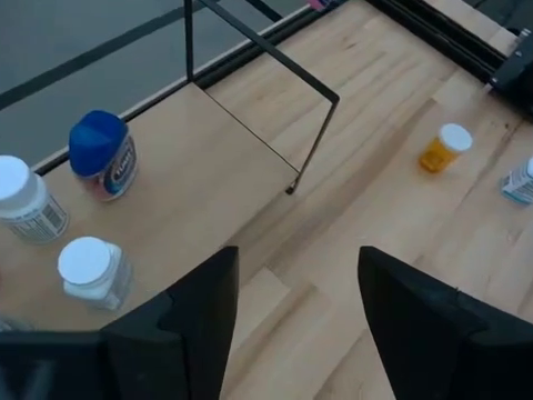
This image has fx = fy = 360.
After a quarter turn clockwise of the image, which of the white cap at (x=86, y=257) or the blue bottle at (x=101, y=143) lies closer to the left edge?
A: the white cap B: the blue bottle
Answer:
A: the white cap
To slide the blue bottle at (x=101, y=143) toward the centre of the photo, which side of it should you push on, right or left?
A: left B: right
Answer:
A: left
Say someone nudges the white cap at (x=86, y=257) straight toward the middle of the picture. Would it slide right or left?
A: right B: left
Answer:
A: right
